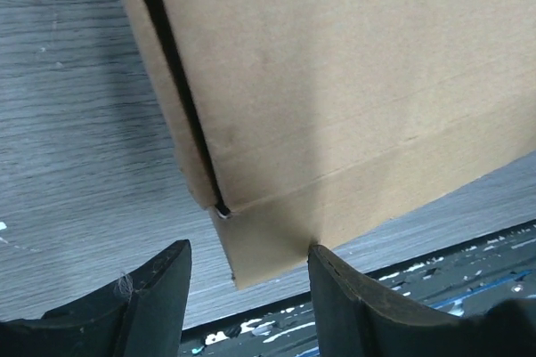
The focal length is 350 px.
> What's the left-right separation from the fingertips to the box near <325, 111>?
1.0 inches right.
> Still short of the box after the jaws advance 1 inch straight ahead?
No.
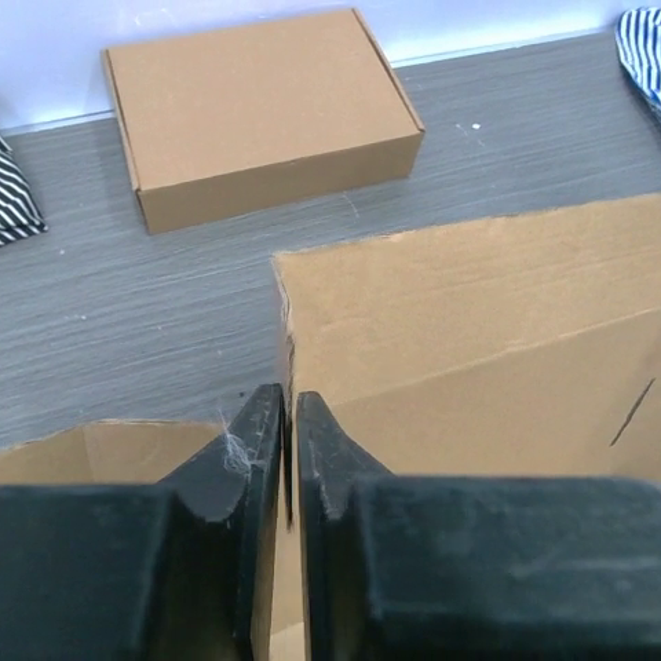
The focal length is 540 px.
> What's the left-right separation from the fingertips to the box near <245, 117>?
1.6 inches left.
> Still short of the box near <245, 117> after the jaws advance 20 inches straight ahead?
No.
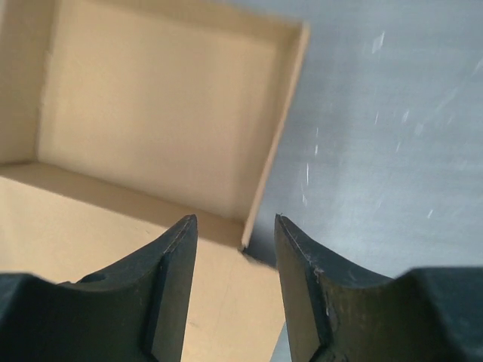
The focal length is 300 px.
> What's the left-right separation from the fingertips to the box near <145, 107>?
3.7 inches left.
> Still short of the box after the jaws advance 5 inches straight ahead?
Yes.
